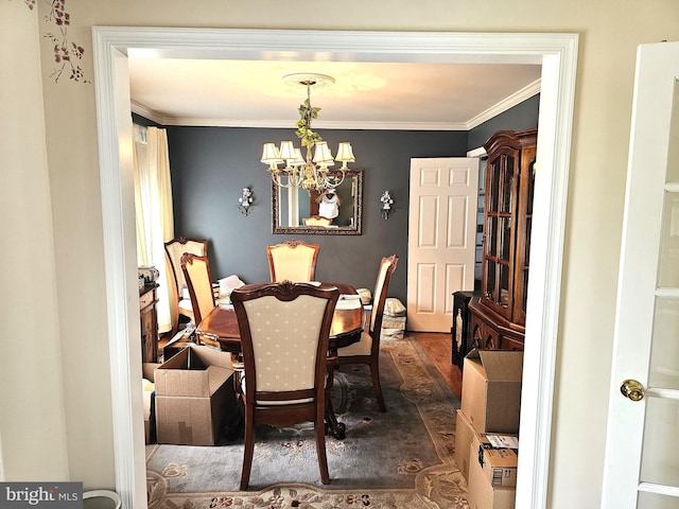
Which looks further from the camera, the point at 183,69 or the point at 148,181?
the point at 148,181

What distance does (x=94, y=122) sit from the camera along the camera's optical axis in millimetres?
1477

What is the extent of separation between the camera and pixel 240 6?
145 cm

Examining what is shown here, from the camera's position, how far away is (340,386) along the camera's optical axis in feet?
11.7

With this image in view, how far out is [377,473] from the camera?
241cm

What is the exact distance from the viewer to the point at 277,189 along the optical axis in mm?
5105

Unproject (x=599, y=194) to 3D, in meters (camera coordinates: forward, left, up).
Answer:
(1.53, -0.92, 0.21)

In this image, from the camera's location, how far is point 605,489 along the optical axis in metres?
1.46

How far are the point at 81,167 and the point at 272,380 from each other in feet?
4.33

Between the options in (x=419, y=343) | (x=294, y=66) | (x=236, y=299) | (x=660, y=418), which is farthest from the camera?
(x=419, y=343)

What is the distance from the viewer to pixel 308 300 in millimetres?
2127

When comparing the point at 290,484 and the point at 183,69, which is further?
the point at 183,69

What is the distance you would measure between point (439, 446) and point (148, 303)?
7.71ft

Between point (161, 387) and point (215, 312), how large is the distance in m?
0.66

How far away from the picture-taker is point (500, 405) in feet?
6.89

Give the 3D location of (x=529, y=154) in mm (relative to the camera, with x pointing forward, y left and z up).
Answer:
(2695, -1188, 626)

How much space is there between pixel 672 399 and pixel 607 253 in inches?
20.0

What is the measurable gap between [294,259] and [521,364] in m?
2.46

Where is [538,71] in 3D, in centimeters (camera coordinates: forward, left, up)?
(297, -137, 126)

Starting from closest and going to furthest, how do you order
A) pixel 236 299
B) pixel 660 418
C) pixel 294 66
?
pixel 660 418
pixel 236 299
pixel 294 66

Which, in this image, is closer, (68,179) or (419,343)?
(68,179)

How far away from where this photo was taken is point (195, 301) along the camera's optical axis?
3.23 metres

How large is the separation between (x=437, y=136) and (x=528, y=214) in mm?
2635
